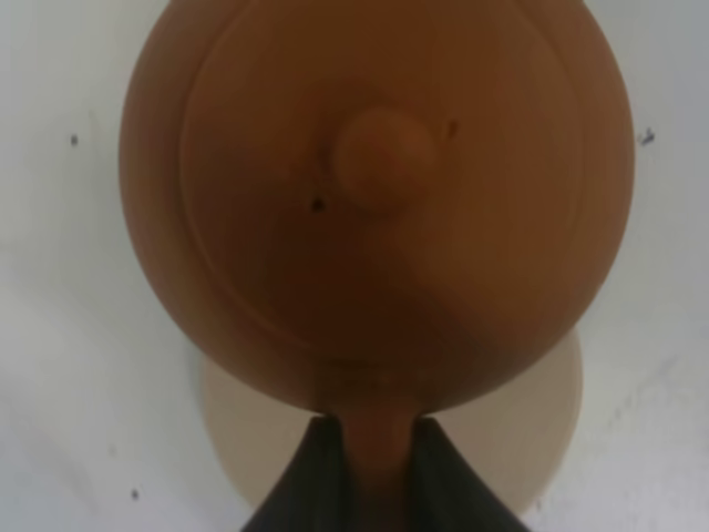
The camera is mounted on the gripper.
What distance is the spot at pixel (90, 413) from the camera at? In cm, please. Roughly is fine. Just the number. 22
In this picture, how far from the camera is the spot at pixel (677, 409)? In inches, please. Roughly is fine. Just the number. 8
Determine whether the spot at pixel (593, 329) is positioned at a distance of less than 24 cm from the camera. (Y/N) Y
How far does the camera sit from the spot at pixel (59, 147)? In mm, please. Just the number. 200
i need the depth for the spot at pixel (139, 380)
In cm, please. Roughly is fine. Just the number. 21
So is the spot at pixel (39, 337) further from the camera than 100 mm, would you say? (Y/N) Y
